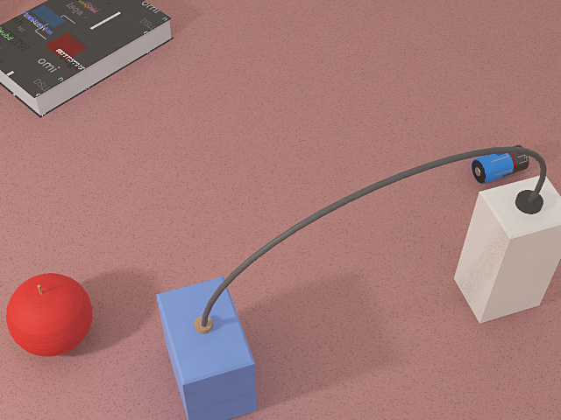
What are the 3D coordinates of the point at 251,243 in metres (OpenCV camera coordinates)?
(-0.027, 0.032, 0.775)

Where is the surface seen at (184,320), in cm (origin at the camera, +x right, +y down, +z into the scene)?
(-7.3, 8.4, 62.7)

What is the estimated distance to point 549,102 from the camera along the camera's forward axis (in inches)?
35.40

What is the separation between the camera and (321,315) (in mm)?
725

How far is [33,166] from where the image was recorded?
835 millimetres

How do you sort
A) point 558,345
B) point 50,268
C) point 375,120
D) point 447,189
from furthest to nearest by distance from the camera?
point 375,120
point 447,189
point 50,268
point 558,345

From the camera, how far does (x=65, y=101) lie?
89.4cm

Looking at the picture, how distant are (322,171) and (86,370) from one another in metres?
0.30

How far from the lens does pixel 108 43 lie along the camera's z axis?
914 millimetres

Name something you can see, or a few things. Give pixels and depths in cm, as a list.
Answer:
- battery [498,165]: 80.8 cm

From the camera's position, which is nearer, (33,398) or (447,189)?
(33,398)

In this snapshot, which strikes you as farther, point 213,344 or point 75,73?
point 75,73

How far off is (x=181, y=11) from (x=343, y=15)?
0.640 ft

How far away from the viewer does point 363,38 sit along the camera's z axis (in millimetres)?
967

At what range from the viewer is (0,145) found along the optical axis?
2.801 feet

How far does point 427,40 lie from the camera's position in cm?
96.5

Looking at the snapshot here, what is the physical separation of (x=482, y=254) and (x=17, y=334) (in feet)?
1.25

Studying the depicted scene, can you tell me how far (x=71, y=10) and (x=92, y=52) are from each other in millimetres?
82
